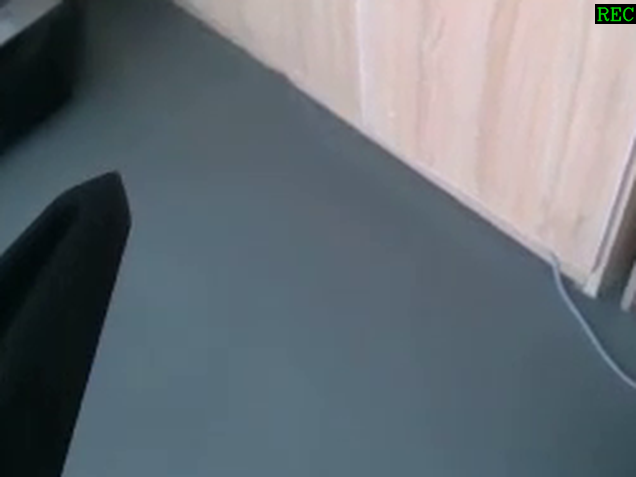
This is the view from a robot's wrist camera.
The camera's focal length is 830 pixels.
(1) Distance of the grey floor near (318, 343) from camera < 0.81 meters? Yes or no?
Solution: No.
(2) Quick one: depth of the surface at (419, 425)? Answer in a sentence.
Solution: The camera is 1.16 meters from the surface at (419, 425).
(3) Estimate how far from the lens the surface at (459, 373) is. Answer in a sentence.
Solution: I'd estimate 1.21 meters.
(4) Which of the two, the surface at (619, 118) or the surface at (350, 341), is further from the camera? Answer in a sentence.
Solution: The surface at (350, 341) is further away.
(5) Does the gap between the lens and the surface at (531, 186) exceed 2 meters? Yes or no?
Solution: No.
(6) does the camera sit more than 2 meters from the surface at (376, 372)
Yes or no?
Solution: No.
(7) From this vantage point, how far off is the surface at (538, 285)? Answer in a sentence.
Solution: I'd estimate 1.28 meters.
